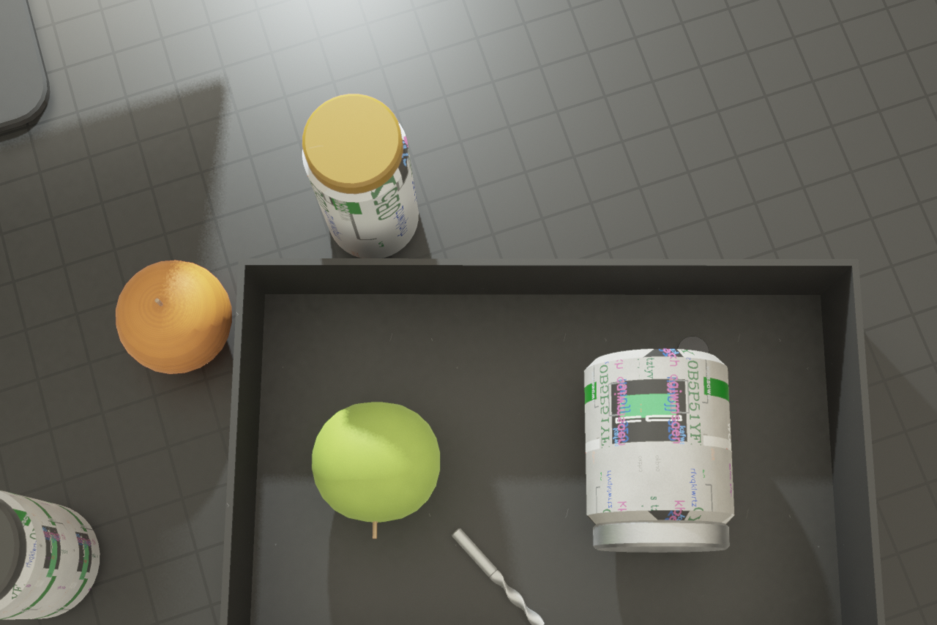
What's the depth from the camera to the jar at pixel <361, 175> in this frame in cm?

69.1

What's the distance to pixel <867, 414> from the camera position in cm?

72.6

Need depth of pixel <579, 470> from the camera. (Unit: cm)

79.2

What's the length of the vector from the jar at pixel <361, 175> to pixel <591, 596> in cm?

30.3

